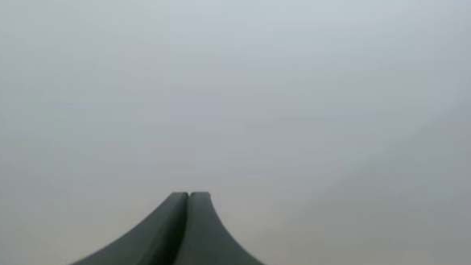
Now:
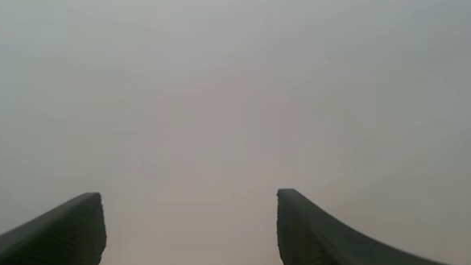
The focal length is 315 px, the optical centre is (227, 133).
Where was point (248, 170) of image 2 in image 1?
[216, 150]
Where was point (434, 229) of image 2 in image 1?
[379, 232]
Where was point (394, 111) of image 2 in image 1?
[339, 107]
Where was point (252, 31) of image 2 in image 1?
[234, 26]
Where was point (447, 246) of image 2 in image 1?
[392, 253]
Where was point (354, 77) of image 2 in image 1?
[309, 74]
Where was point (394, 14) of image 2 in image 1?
[337, 29]
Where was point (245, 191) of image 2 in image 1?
[210, 172]
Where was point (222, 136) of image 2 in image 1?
[198, 113]
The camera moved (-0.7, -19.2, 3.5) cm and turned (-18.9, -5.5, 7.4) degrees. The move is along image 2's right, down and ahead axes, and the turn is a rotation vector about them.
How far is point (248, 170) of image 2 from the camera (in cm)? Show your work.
Match in image 1: (216, 150)
Lens distortion: small
Corrected for the turn = (216, 150) rotated by (18.9, 5.5, -7.4) degrees = (242, 43)
Shift in y = 43 − 170 = -127 px
Pixels from centre = 43 − 133 = -90 px
Depth = (focal length × move down − pixels from centre × move ahead) / shift = (315 × (-19.2) − (-90) × 3.5) / (-127) = (-6048 − (-315)) / (-127) = -5733 / (-127) = 45.1 cm
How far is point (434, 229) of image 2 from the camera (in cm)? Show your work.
Match in image 1: (379, 232)
Lens distortion: small
Corrected for the turn = (379, 232) rotated by (18.9, 5.5, -7.4) degrees = (417, 105)
Shift in y = 105 − 229 = -124 px
Pixels from centre = 105 − 133 = -28 px
Depth = (focal length × move down − pixels from centre × move ahead) / shift = (315 × (-19.2) − (-28) × 3.5) / (-124) = (-6048 − (-98)) / (-124) = -5950 / (-124) = 48.0 cm
